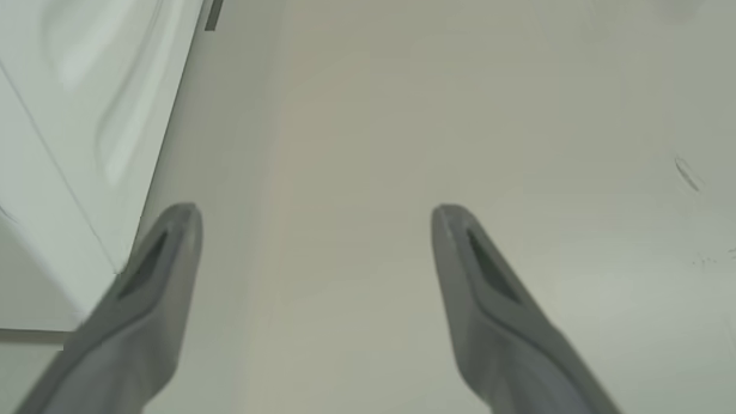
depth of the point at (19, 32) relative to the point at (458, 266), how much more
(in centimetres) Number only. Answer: 17
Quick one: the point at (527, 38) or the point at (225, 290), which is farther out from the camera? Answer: point at (527, 38)
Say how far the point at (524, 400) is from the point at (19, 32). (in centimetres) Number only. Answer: 30
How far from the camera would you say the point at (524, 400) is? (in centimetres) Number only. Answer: 8
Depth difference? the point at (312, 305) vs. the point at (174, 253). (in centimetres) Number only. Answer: 35
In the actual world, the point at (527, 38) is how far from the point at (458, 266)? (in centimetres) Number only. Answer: 63
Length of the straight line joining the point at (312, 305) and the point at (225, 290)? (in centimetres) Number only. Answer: 7
